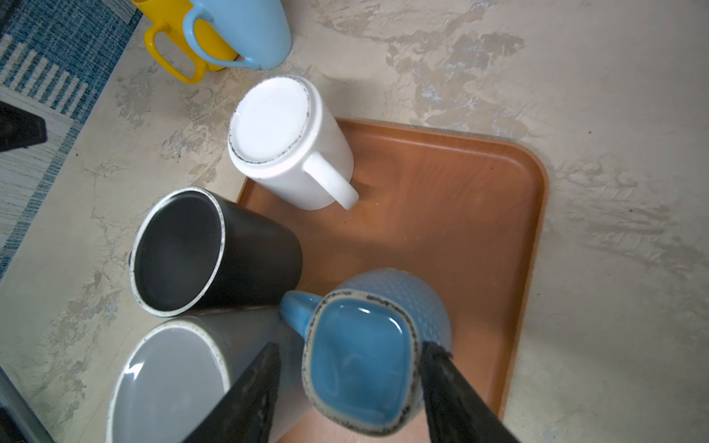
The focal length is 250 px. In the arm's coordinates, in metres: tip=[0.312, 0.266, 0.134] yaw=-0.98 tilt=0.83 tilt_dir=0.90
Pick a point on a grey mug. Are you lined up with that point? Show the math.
Grey mug: pixel (173, 375)
Going straight down, the gripper lands at: (355, 356)
Offset right in the picture ≈ -0.093 m
Offset up in the picture ≈ -0.012 m
Picture right, in the arm's axes = (cos(yaw), sin(yaw)) = (cos(-0.98), sin(-0.98)) = (0.557, -0.830)
Picture up, in the arm's axes = (-sin(yaw), cos(yaw)) = (0.830, 0.557)
Move = offset right · picture right + offset up · picture up = -0.093 · (0.557, -0.830) + (-0.012) · (0.830, 0.557) = (-0.062, 0.071) m
Goal = tip + move = (0.312, 0.266) + (-0.062, 0.071) = (0.250, 0.337) m
Distance to move = √((-0.062)² + 0.071²) = 0.094 m
Lined up (within 0.02 m)? 0.094 ≥ 0.02, so no
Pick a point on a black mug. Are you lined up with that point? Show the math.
Black mug: pixel (176, 249)
Going straight down, the gripper lands at: (355, 356)
Offset right in the picture ≈ -0.125 m
Offset up in the picture ≈ 0.052 m
Picture right, in the arm's axes = (cos(yaw), sin(yaw)) = (cos(-0.98), sin(-0.98)) = (0.557, -0.830)
Picture up, in the arm's axes = (-sin(yaw), cos(yaw)) = (0.830, 0.557)
Move = offset right · picture right + offset up · picture up = -0.125 · (0.557, -0.830) + 0.052 · (0.830, 0.557) = (-0.026, 0.133) m
Goal = tip + move = (0.312, 0.266) + (-0.026, 0.133) = (0.286, 0.399) m
Distance to move = √((-0.026)² + 0.133²) = 0.136 m
Lined up (within 0.02 m)? 0.136 ≥ 0.02, so no
